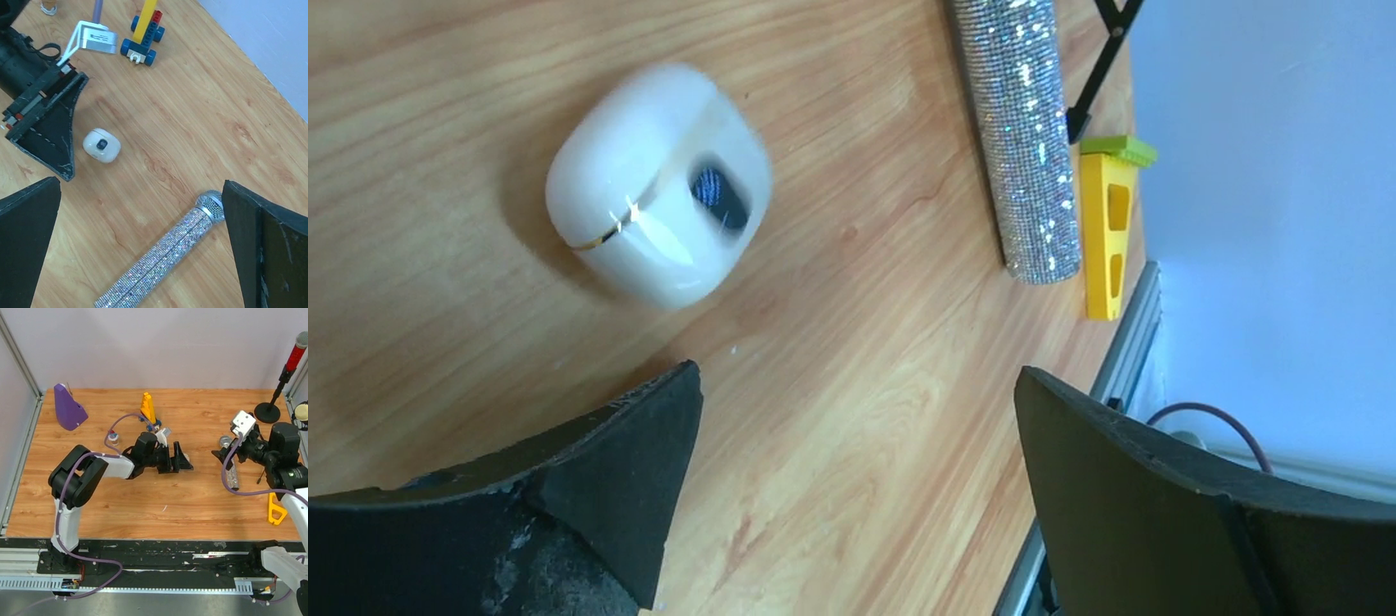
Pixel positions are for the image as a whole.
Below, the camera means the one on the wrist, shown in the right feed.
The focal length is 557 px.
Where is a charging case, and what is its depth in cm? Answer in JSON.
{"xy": [658, 184], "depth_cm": 11.3}
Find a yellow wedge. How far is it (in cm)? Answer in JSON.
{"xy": [1110, 231], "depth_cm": 41.4}
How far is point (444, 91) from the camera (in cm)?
10.5
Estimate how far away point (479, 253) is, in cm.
11.2
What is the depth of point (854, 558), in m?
0.22
